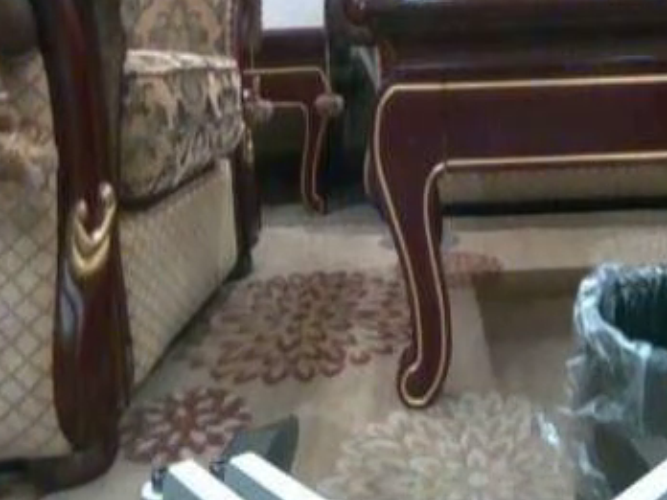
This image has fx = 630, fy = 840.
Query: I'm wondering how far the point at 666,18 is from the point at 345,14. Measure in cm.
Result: 128.5 cm
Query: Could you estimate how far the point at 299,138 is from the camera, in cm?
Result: 219.8 cm
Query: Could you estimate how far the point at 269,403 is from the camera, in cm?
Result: 109.2 cm
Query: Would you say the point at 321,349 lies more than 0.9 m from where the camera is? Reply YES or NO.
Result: YES
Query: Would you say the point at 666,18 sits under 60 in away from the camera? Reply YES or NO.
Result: YES
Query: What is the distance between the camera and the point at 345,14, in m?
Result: 2.018 m
